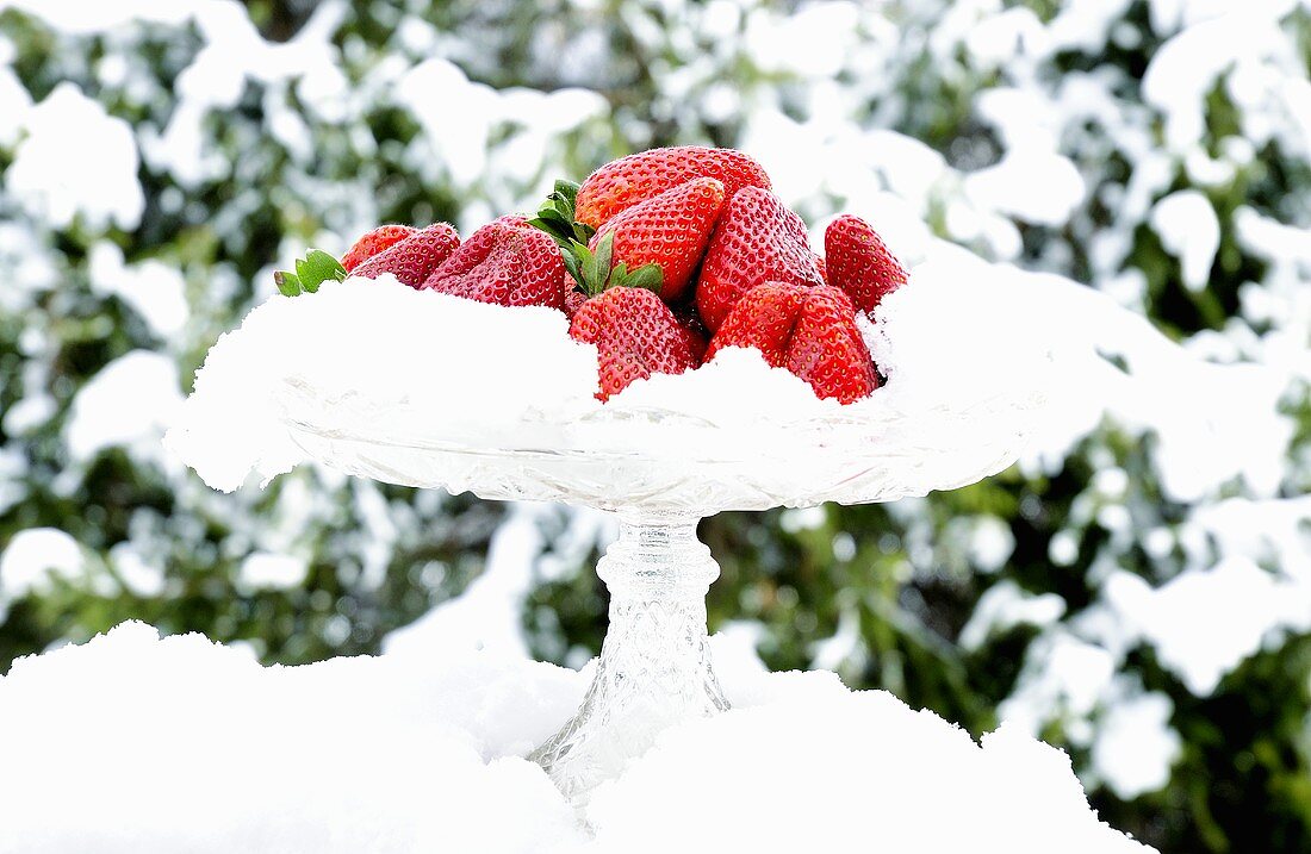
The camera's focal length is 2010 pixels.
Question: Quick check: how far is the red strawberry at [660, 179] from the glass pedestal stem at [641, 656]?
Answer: 134 mm

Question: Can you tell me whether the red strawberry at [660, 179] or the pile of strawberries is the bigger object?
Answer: the pile of strawberries

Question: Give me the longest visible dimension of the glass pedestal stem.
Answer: 85 mm

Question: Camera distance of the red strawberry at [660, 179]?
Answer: 545 mm

